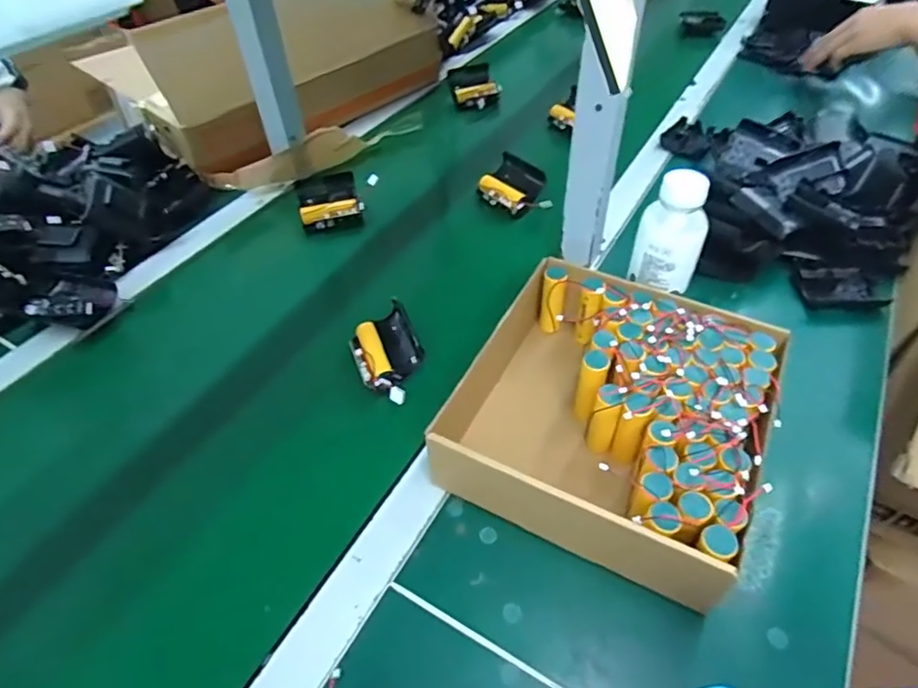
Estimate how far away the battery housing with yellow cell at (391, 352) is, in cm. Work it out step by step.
Edges: (365, 321), (403, 404)
Real size ≈ 8.8 cm
Size in the image = √((403 - 365)² + (404 - 321)²) = 91 px
Focal length ≈ 570 px
Distance = focal length × real size / size in the image = 570 × 8.8 / 91 = 55.1 cm
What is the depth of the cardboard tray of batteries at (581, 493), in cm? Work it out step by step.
Edges: (425, 431), (737, 577)
Real size ≈ 29.1 cm
Size in the image = √((737 - 425)² + (577 - 431)²) = 344 px
Distance = focal length × real size / size in the image = 570 × 29.1 / 344 = 48.2 cm
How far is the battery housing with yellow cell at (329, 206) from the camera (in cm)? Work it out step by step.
Edges: (299, 215), (363, 203)
Real size ≈ 8.5 cm
Size in the image = √((363 - 299)² + (215 - 203)²) = 65 px
Distance = focal length × real size / size in the image = 570 × 8.5 / 65 = 74.5 cm
